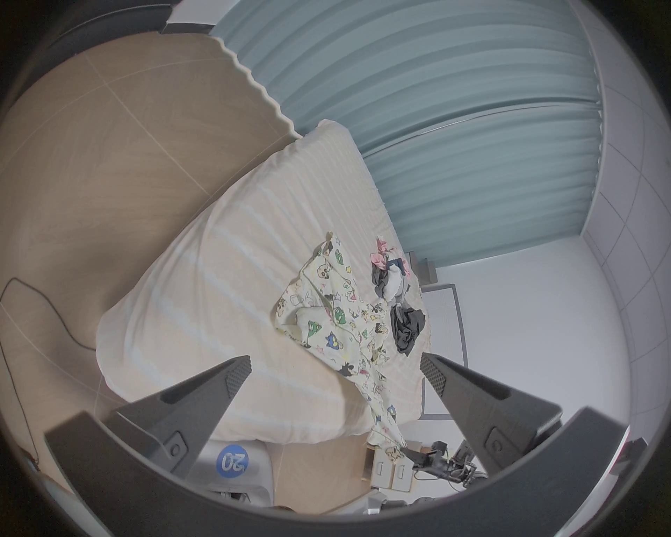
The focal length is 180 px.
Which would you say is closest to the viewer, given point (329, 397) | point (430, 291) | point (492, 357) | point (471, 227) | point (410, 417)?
point (329, 397)

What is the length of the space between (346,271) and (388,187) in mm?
1317

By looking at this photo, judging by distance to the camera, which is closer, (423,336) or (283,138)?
(283,138)

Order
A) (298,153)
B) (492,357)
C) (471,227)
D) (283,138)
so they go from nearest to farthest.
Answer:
(298,153) < (283,138) < (492,357) < (471,227)

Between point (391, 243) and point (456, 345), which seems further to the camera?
point (456, 345)

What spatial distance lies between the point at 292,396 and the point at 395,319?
0.786 meters

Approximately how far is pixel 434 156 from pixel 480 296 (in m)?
1.572

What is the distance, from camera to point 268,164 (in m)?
0.479

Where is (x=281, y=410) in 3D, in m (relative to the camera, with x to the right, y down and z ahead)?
(-0.097, 0.255, 0.265)

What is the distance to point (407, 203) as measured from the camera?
1.632 meters

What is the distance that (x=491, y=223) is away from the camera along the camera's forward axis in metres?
1.539

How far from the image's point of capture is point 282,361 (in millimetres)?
303

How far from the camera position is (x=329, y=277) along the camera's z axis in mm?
477

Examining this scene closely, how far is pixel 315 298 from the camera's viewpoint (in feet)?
1.366

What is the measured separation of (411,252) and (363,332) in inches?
72.91

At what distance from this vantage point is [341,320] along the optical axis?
46.4 cm

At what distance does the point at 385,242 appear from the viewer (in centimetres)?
96.3

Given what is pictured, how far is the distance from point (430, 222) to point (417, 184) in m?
0.472

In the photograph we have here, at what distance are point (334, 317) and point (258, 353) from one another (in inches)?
8.63

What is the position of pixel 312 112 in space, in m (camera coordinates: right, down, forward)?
(-0.180, -1.209, 1.129)

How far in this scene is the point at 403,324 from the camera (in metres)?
0.955

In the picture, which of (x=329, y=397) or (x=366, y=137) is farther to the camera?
(x=366, y=137)

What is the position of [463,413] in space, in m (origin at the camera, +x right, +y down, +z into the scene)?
(0.052, 0.059, 0.051)
